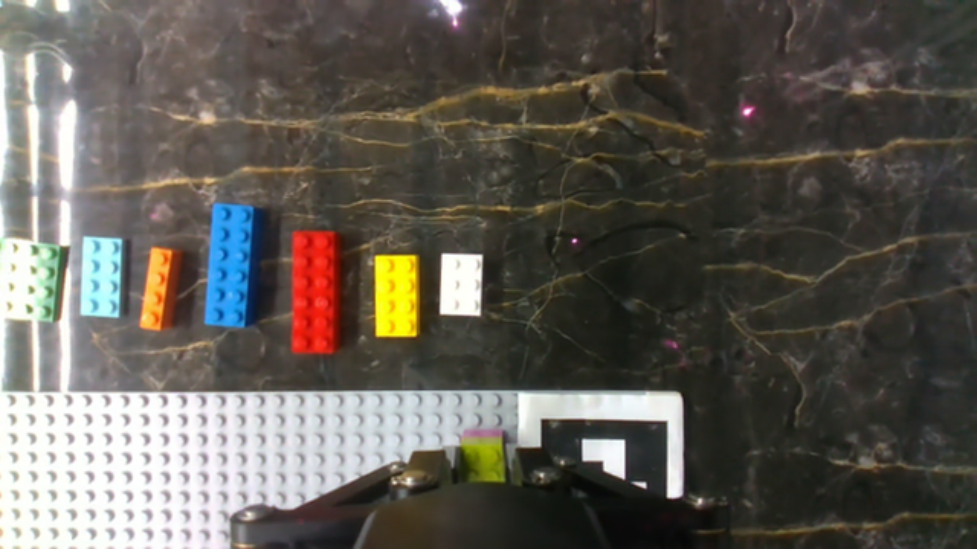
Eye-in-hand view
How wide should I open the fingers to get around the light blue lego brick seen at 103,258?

0.6 in

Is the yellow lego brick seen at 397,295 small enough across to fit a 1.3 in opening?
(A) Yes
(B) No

(A)

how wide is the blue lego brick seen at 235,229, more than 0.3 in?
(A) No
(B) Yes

(B)

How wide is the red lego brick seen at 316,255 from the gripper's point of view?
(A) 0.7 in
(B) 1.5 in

(A)

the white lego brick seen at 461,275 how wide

0.6 in

